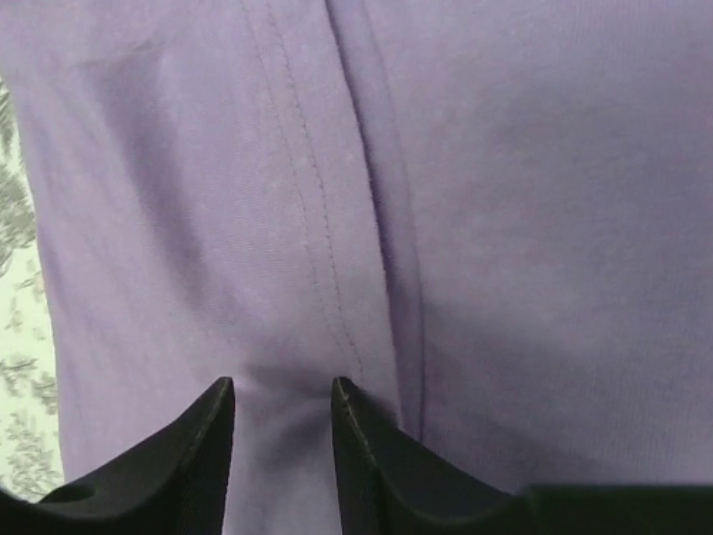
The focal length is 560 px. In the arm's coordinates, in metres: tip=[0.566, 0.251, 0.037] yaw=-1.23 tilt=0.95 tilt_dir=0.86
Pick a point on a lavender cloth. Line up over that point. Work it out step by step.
Lavender cloth: at (447, 189)
Going straight down, the gripper lands at: (307, 381)
Offset right in the image ≈ 0.041 m
Offset up in the image ≈ 0.050 m
Image right, in the arm's axes = (cos(yaw), sin(yaw)) = (cos(-1.23), sin(-1.23)) = (0.334, -0.942)
Image up, in the arm's axes = (-sin(yaw), cos(yaw)) = (0.942, 0.334)
Move = offset right × image right + offset up × image up = 0.041 × (0.334, -0.942) + 0.050 × (0.942, 0.334) = (0.061, -0.022) m
Target = tip + move = (0.566, 0.251) + (0.061, -0.022) = (0.627, 0.229) m
Length of the move = √(0.061² + (-0.022)²) = 0.065 m
Lined up to begin with (within 0.02 m)? 0.065 ≥ 0.02, so no
